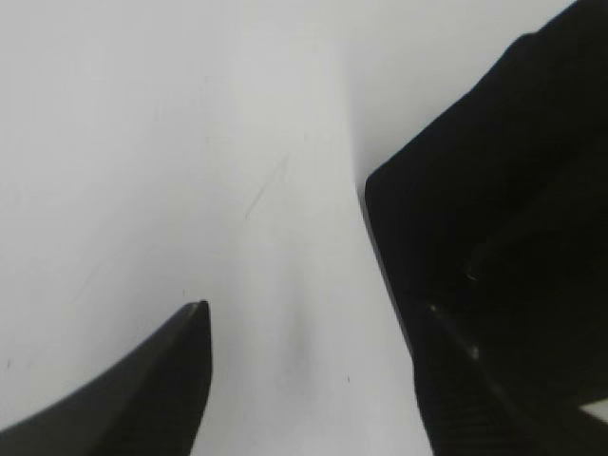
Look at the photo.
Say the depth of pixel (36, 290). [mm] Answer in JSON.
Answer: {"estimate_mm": 252}
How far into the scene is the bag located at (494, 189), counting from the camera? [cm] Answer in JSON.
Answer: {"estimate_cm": 18.8}
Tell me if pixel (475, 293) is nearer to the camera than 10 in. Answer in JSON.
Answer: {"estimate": true}
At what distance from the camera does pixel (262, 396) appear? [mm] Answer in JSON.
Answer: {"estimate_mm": 248}
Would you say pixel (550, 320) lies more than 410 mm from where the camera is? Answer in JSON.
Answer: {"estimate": false}
